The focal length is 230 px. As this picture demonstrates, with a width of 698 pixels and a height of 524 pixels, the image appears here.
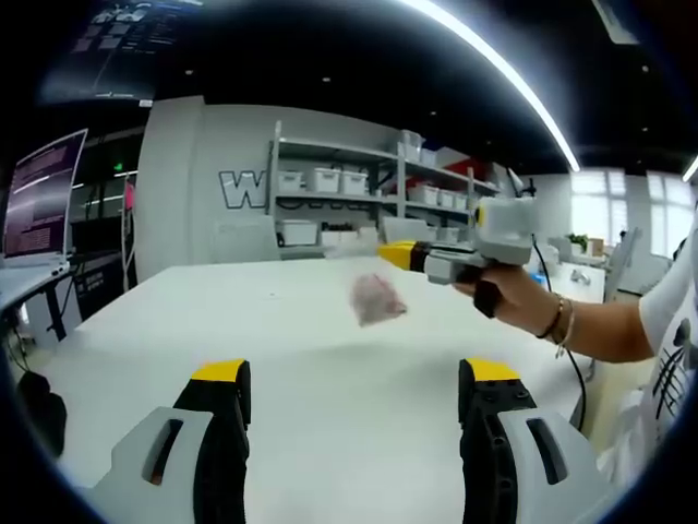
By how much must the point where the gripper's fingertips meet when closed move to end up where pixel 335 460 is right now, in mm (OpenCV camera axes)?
(-11, 102, 4)

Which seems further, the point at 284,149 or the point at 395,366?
the point at 284,149

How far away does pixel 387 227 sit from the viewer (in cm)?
156.8

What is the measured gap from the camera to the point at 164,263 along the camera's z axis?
196.9cm

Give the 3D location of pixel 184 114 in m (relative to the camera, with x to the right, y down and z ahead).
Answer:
(-2.028, -1.773, 1.791)

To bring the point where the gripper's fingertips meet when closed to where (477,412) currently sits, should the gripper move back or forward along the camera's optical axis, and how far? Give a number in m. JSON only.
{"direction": "back", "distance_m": 0.061}

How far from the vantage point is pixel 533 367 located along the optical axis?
217 mm

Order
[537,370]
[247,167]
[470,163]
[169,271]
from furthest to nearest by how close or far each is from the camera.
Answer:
[470,163], [247,167], [169,271], [537,370]

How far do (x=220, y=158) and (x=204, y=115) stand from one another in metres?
0.721

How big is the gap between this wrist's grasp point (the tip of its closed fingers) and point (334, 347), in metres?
0.210

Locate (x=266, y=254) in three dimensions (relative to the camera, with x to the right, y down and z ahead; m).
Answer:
(-0.554, -0.042, 1.410)

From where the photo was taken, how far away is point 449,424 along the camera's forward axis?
0.527 feet

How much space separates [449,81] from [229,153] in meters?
2.923

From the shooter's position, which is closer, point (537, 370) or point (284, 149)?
point (537, 370)

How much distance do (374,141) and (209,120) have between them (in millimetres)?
2466

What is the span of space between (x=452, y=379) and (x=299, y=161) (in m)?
2.952

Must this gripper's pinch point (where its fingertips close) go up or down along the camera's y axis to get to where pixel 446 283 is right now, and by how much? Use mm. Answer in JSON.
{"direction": "up", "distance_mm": 27}

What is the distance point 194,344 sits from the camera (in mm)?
277

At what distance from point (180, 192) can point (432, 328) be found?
2.777 metres

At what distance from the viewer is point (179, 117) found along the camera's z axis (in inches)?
69.36

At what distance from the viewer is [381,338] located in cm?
34.9

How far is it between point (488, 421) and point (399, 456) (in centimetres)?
12.4

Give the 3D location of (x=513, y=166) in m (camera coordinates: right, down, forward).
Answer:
(3.914, -2.323, 4.321)

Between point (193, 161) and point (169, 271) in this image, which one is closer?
point (169, 271)

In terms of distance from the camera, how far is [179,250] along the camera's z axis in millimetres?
2073

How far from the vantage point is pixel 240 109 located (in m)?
2.307

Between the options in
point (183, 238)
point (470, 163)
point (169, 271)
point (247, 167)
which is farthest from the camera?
point (470, 163)
